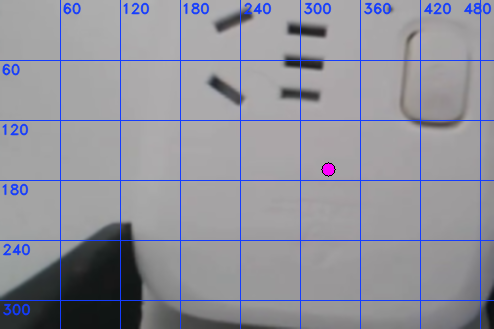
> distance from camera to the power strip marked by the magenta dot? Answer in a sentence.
I'd estimate 11.0 centimetres.
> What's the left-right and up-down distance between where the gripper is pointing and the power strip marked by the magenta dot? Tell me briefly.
0.1 centimetres to the right and 2.6 centimetres up.
